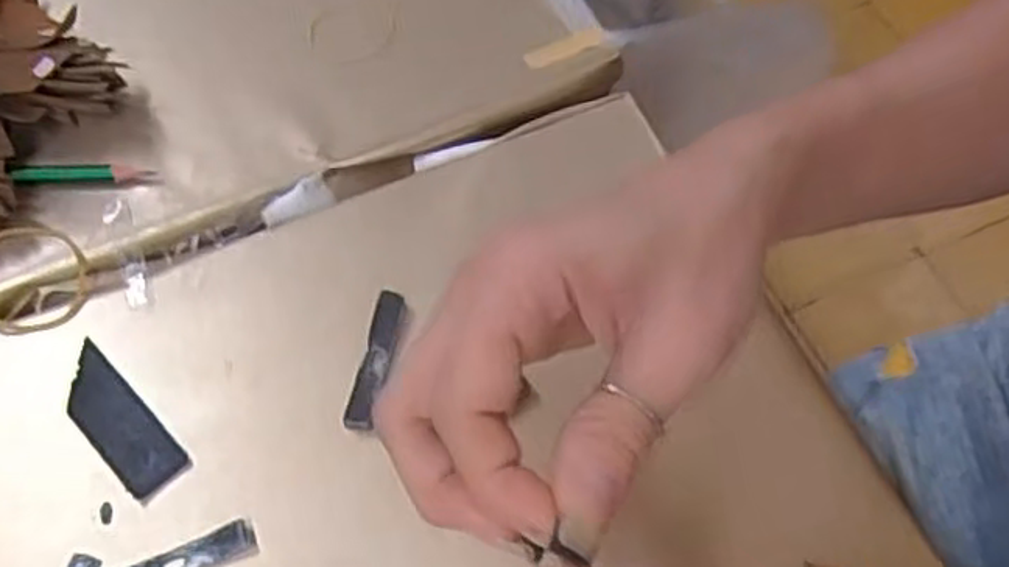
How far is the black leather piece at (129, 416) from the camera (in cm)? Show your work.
Edges: (83, 340), (189, 466)
Real size ~ 5.9 cm
Size in pixels = sqrt((189 - 83)**2 + (466 - 340)**2) = 165 px
Focal length ~ 970 px
Distance = focal length * real size / size in pixels = 970 * 5.9 / 165 = 34.7 cm
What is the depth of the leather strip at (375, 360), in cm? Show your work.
Edges: (397, 293), (357, 432)
Real size ~ 5.4 cm
Size in pixels = sqrt((397 - 357)**2 + (432 - 293)**2) = 145 px
Distance = focal length * real size / size in pixels = 970 * 5.4 / 145 = 36.1 cm
